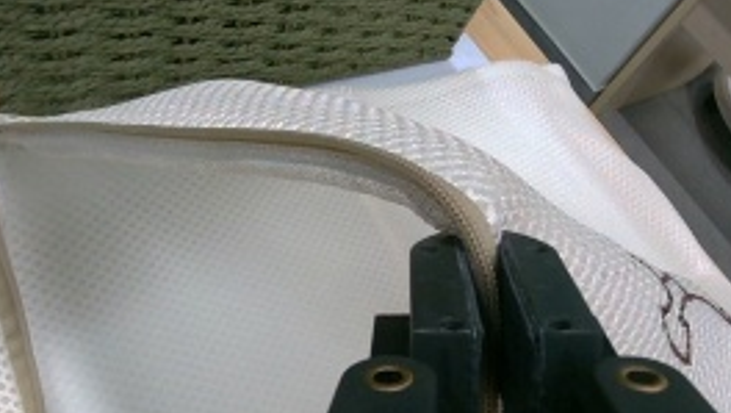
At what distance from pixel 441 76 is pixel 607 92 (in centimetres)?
122.4

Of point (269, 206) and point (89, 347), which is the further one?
point (269, 206)

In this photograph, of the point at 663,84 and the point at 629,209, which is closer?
the point at 629,209

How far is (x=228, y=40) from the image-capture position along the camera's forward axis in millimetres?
281

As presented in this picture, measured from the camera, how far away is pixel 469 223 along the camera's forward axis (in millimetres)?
114

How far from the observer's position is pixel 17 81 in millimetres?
238

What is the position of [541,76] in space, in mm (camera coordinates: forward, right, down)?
(412, 122, -90)

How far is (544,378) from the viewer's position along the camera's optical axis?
2.91 inches

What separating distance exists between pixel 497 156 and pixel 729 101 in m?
1.61

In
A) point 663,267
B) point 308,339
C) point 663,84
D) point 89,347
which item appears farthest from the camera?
point 663,84

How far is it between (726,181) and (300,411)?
66.72 inches

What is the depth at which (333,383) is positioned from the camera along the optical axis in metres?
0.25

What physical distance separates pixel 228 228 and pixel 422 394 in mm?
214

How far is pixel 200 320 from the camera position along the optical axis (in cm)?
24.4

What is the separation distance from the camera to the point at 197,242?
0.26 m

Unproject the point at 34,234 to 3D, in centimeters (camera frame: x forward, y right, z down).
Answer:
(23.5, -12.2, 1.1)

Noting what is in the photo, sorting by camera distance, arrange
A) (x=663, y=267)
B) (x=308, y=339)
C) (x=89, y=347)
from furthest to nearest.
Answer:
1. (x=663, y=267)
2. (x=308, y=339)
3. (x=89, y=347)

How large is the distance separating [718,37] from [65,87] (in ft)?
4.48

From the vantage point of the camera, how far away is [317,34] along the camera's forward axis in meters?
0.31

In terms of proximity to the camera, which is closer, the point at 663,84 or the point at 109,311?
the point at 109,311

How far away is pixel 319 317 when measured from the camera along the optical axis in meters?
0.26

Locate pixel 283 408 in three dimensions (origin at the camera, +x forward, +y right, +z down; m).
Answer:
(0.234, -0.031, 0.079)

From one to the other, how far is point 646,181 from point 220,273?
11.38 inches
